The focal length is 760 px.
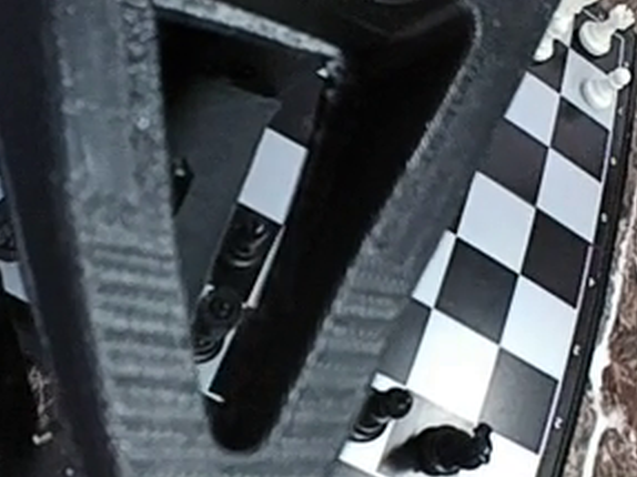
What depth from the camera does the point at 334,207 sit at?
7.6 centimetres

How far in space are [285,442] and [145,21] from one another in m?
0.038

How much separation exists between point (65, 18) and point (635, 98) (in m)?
0.362

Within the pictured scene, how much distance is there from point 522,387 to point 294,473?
0.751 ft

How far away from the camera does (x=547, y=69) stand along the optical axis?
1.113 feet

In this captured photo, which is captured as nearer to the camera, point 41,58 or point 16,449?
point 41,58

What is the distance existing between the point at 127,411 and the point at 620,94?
35.2 cm

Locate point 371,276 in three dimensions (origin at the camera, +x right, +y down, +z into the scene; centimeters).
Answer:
(0.5, 0.4, 7.2)

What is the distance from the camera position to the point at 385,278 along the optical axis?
73 mm

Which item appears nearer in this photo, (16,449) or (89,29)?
(89,29)

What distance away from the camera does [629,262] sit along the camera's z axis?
0.344m

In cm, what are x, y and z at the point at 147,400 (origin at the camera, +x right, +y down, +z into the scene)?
(-1.3, 1.3, 5.8)

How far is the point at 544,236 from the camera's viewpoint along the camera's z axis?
0.306 m

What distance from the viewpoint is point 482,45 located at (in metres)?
0.076

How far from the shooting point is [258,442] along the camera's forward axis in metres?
0.065

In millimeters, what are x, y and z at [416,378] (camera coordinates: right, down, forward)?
(35, 48, 263)

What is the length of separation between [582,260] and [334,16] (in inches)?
10.27

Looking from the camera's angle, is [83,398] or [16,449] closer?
[83,398]

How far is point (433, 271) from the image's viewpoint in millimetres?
279

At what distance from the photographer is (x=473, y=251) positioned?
28.9cm
